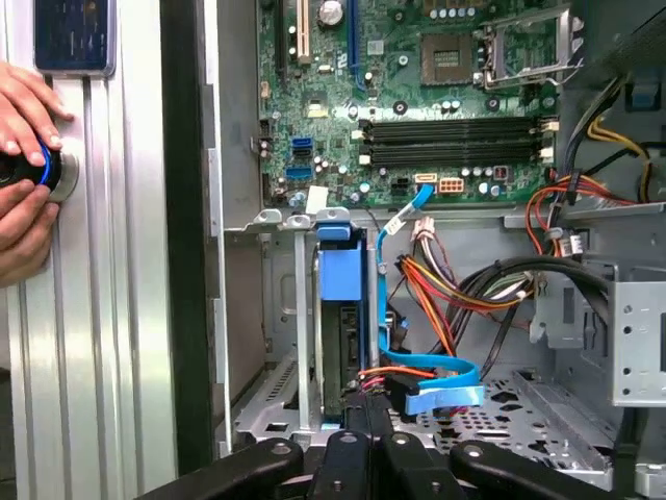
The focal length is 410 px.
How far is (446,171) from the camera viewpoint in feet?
1.112

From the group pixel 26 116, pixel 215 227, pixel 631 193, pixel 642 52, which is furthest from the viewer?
pixel 26 116

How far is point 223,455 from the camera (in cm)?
21.4

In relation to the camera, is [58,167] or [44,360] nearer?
[58,167]

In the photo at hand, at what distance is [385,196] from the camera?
1.141ft

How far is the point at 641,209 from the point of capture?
0.217 m

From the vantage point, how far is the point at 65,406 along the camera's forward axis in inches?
16.23

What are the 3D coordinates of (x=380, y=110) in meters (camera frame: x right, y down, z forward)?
(0.040, -0.121, 0.345)

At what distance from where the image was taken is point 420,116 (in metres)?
0.341

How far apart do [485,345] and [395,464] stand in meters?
0.281

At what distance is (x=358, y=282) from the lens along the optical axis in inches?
8.38

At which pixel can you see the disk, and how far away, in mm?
(342, 314), 219 mm

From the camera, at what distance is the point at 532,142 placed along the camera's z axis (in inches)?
12.88

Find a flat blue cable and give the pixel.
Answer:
[442, 396]

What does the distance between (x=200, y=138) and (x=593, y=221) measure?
9.99 inches

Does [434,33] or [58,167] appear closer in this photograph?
[434,33]

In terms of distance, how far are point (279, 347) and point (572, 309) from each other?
24.1cm

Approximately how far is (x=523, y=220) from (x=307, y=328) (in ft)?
0.718

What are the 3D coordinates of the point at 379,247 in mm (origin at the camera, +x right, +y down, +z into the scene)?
(34, -6, 299)
